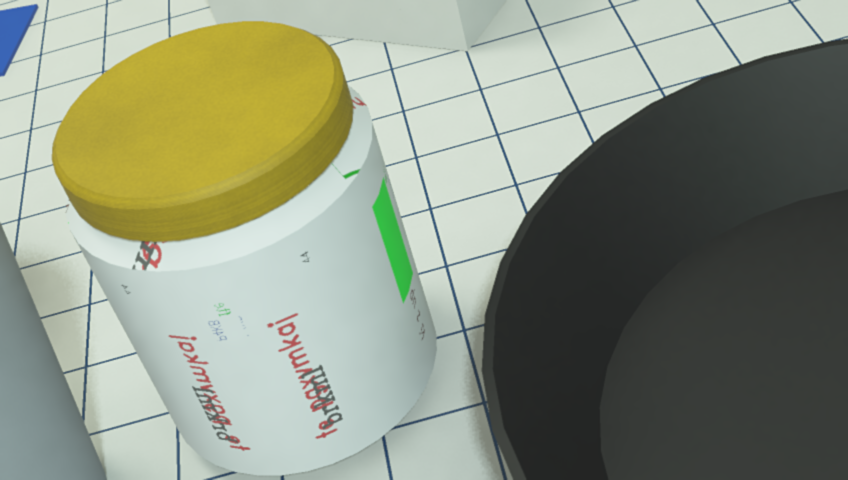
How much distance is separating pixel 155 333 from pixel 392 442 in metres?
0.083

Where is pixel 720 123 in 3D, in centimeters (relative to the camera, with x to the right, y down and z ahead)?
(9.6, -3.8, 40.7)

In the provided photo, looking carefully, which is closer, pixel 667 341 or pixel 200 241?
pixel 200 241

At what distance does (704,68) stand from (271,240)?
0.767ft

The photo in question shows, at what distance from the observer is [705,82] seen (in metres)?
0.405

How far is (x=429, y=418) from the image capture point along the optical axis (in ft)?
1.261

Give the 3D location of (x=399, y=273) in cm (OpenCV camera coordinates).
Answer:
(-0.7, 1.0, 36.1)

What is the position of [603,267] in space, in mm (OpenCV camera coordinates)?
(56, 9, 388)

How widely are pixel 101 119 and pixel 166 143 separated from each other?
27 millimetres

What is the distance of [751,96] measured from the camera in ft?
1.335

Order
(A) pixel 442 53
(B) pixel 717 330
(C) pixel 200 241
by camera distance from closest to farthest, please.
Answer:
1. (C) pixel 200 241
2. (B) pixel 717 330
3. (A) pixel 442 53

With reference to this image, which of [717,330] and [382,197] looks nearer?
[382,197]

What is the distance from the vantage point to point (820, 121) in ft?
1.342

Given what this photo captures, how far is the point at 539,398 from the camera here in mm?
344

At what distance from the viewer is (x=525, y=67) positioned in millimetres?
512

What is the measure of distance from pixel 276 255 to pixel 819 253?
179 millimetres

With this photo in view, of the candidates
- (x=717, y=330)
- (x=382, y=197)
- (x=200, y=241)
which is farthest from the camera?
(x=717, y=330)

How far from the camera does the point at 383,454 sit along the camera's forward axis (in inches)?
14.87

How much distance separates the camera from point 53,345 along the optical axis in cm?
44.8

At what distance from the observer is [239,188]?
1.011 feet

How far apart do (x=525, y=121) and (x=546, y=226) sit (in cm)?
11.7

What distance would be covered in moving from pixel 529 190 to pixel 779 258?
97 mm
